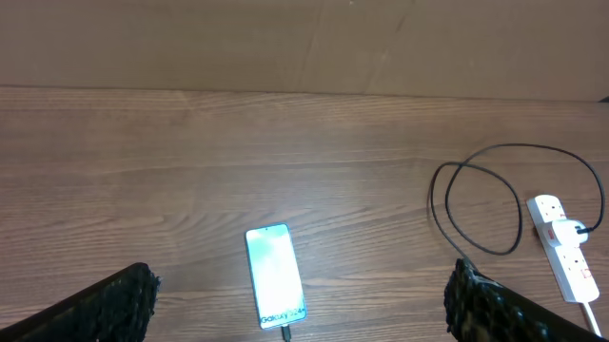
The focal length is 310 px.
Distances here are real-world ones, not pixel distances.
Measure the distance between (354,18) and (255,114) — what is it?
0.26m

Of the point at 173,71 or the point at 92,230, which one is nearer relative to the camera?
the point at 92,230

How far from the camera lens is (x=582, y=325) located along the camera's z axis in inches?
22.81

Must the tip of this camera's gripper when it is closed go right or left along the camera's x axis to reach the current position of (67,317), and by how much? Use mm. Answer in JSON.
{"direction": "left", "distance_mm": 48}

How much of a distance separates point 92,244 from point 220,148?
10.14 inches

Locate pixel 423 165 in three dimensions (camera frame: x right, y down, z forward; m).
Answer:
(0.249, -0.013, 0.649)

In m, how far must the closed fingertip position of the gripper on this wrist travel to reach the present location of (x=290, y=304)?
0.44

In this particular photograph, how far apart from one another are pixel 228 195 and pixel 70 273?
26.3 cm

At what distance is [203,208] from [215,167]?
0.08m

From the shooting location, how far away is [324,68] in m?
0.60

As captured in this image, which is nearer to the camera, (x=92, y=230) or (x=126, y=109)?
(x=92, y=230)

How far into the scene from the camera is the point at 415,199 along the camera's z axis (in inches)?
24.25

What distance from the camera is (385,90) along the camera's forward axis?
68.8cm

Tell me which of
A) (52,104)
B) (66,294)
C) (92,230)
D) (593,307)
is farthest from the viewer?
(593,307)

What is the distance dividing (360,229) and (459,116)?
378 mm

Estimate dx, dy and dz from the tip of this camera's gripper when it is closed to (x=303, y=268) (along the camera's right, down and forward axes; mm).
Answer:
(-3, 132, 433)

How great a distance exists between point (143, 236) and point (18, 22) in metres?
0.36

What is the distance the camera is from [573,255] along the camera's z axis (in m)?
0.60

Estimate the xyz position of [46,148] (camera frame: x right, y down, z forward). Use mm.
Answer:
(-448, -40, 528)

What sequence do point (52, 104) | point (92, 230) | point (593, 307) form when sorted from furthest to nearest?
point (593, 307) > point (52, 104) > point (92, 230)

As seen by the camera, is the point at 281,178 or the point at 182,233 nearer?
the point at 182,233

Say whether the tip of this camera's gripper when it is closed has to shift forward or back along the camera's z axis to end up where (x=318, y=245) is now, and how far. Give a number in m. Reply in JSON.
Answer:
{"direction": "forward", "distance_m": 0.452}

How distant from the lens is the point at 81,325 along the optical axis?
0.07m

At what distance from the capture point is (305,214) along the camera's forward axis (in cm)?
56.5

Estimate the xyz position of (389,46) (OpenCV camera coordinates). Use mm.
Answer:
(155, -231, 566)

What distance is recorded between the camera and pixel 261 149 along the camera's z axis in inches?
23.55

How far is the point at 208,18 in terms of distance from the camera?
474 millimetres
